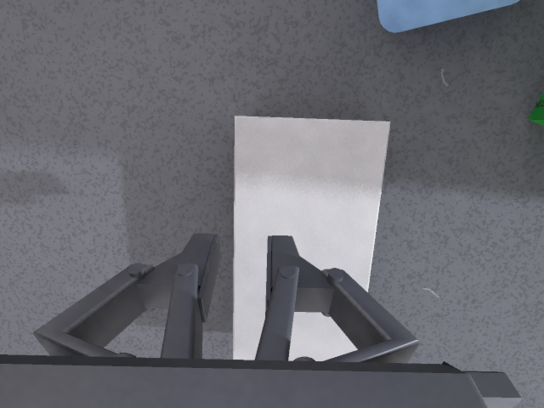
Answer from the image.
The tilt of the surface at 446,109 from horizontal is 0 deg.
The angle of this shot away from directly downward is 14 deg.
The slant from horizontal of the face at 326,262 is 0 deg.
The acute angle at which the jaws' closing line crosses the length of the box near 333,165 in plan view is 89 deg.
